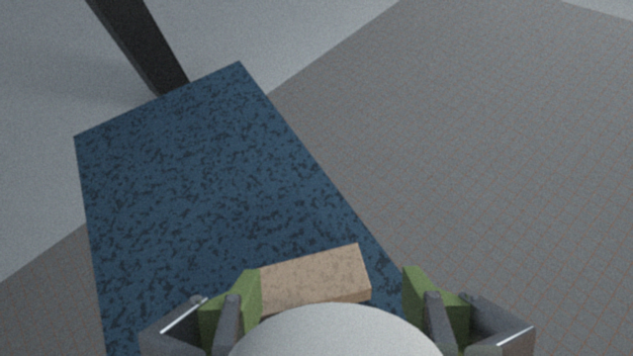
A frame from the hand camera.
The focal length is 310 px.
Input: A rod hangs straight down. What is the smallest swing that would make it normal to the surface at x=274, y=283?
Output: about 0°
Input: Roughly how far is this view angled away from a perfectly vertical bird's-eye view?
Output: about 34°
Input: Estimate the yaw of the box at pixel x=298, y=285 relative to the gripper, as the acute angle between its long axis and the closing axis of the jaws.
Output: about 12°
